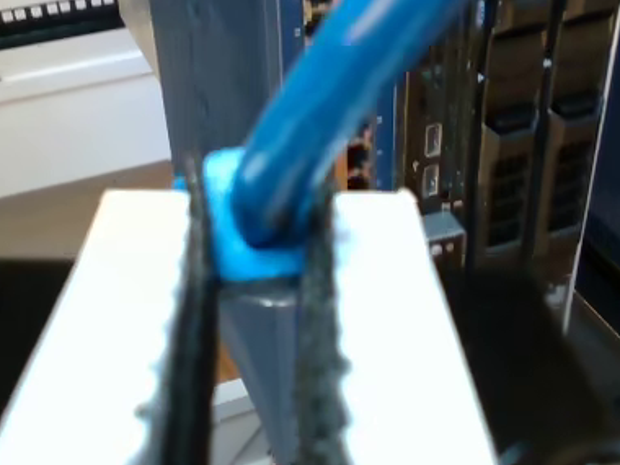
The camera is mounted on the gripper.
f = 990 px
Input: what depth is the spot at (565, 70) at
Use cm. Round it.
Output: Approx. 38 cm.
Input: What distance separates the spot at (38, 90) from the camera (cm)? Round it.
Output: Approx. 338 cm.
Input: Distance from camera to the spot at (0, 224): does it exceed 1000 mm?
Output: Yes.
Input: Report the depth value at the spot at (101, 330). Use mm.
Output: Approx. 84 mm.
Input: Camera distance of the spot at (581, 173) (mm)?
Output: Approx. 403 mm.
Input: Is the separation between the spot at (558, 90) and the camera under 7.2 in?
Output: No.
